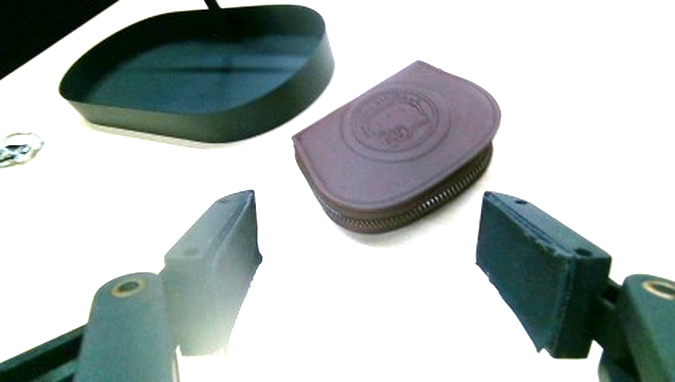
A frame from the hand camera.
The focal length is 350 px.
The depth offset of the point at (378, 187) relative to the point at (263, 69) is -14.5 cm.
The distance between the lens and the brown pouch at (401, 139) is 18.3 cm.
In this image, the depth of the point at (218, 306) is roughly 7.3 cm.
